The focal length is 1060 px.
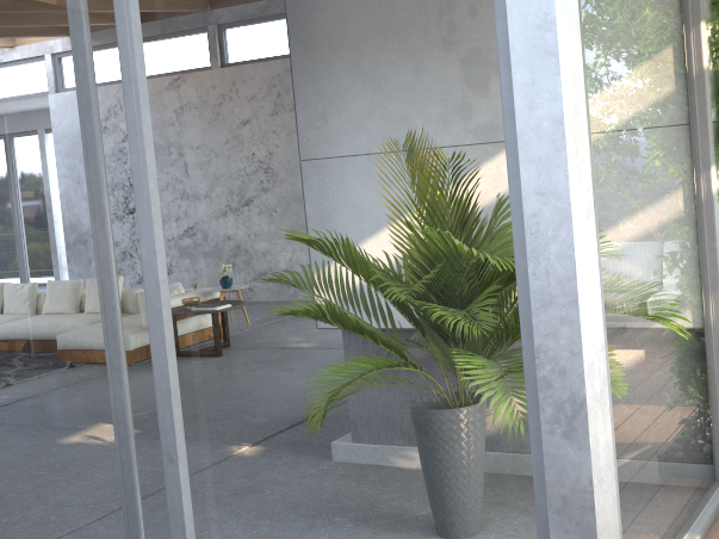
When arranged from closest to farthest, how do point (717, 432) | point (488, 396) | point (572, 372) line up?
point (572, 372), point (488, 396), point (717, 432)

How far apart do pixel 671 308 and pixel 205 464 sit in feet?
6.30

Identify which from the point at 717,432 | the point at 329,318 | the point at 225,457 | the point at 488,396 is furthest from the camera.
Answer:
the point at 717,432

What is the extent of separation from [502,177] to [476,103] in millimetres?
245

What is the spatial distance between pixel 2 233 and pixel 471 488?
2159mm

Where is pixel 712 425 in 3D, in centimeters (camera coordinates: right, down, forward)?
(158, 70, 472)

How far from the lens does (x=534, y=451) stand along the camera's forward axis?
3.32 meters

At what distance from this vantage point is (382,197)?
3477 millimetres

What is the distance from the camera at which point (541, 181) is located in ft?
10.1

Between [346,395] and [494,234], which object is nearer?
[494,234]

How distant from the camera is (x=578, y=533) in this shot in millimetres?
3184

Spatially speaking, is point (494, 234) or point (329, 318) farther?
point (329, 318)

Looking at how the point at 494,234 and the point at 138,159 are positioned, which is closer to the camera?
the point at 494,234

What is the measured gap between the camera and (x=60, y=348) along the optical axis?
4.21 metres

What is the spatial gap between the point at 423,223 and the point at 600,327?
65 centimetres

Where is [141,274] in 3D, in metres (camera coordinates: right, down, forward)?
(-0.81, 0.02, 3.95)

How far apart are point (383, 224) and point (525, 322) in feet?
1.90

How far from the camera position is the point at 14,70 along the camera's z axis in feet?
13.6

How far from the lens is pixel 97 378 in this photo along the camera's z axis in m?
4.13

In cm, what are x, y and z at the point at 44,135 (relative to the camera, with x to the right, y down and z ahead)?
(-122, -52, 410)

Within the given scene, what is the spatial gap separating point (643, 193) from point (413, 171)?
1012mm

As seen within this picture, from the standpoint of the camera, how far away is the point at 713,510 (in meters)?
4.53

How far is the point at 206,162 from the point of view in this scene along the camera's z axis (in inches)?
151
